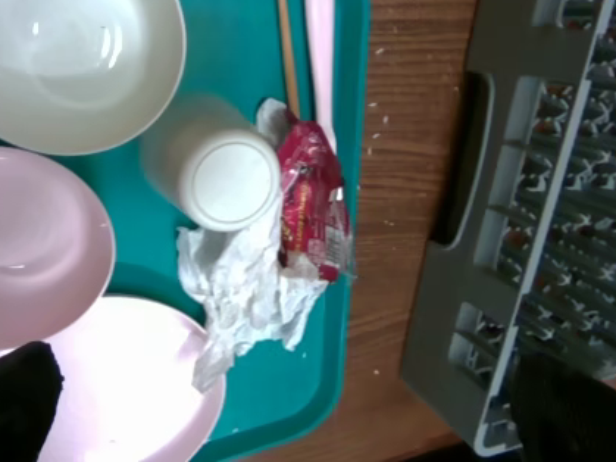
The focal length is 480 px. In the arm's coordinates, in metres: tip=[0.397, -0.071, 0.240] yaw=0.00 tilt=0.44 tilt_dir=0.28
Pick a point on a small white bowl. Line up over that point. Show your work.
Small white bowl: pixel (52, 18)
Where the gripper would land: (129, 134)
Gap right in the picture ≈ -0.036 m
Gap up in the picture ≈ 0.070 m
Picture right, in the arm's axes = (cos(yaw), sin(yaw)) = (cos(0.00), sin(0.00)) = (1.000, 0.000)
Picture up, in the arm's axes = (-sin(yaw), cos(yaw)) = (0.000, 1.000)
Move = gap right × picture right + gap up × picture up = -0.036 × (1.000, 0.000) + 0.070 × (0.000, 1.000) = (-0.036, 0.070) m
Goal = tip + move = (0.397, -0.071) + (-0.036, 0.070) = (0.361, -0.001) m
Distance to move = √((-0.036)² + 0.070²) = 0.079 m
Already lined up (within 0.02 m)? 0.079 ≥ 0.02, so no
